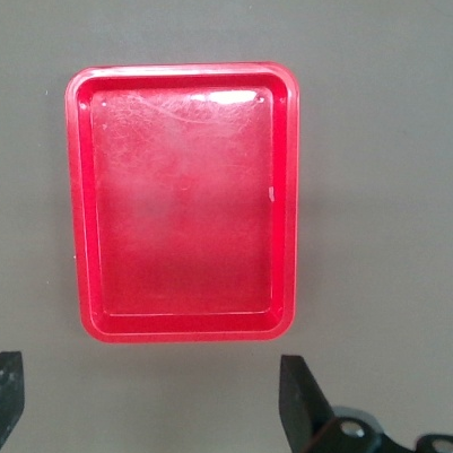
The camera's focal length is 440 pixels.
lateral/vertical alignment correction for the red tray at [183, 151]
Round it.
1 centimeter right and 8 centimeters up.
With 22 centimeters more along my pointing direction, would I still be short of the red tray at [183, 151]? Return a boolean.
True
